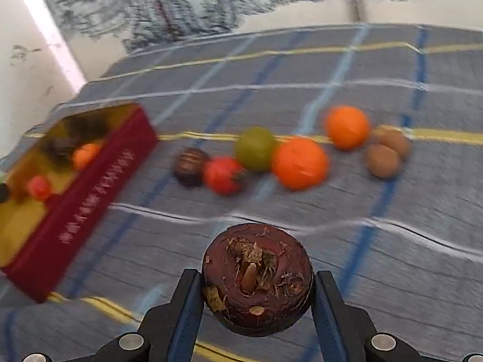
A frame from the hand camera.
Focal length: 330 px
(1) Before I do anything, I need to know how wide the red tomato located at (222, 175) is.
Solution: About 0.032 m
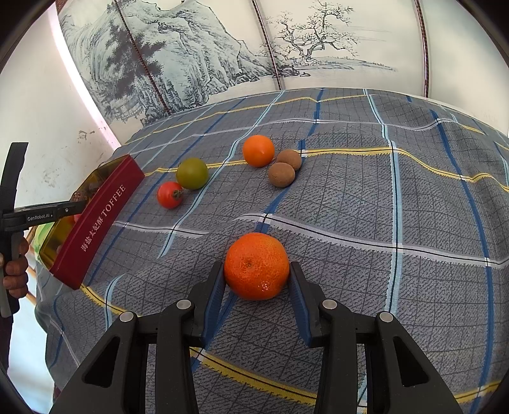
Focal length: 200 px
(2) Before I do anything, I need to know how wide the orange located at (257, 266) is.
Solution: About 0.037 m
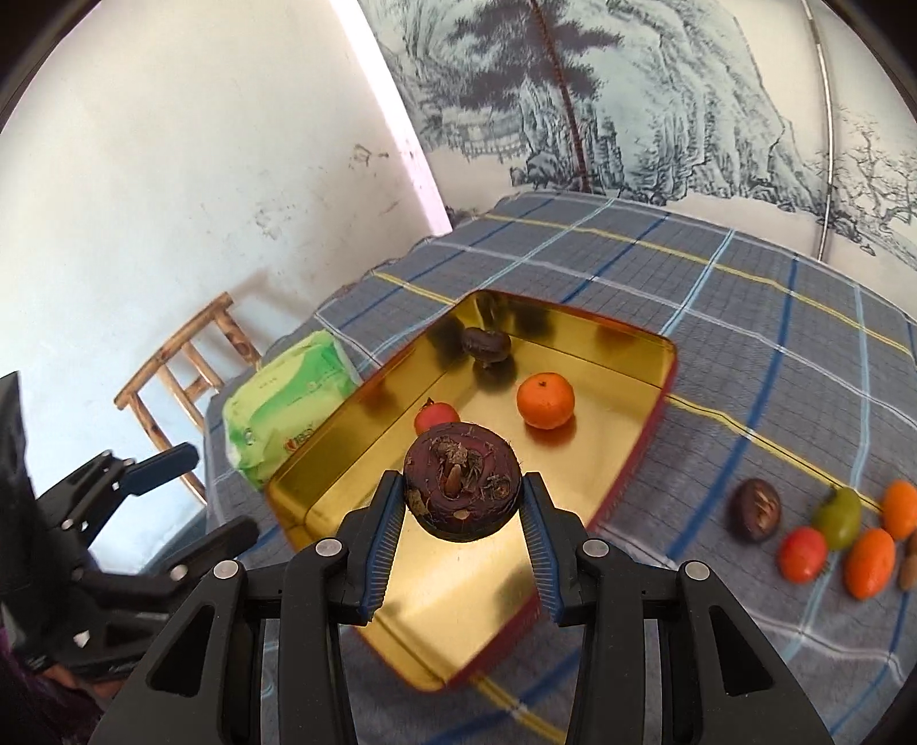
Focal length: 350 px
(3) Before I do anything, I need to know how wide the dark chestnut located at (463, 474) is.
Solution: About 0.036 m
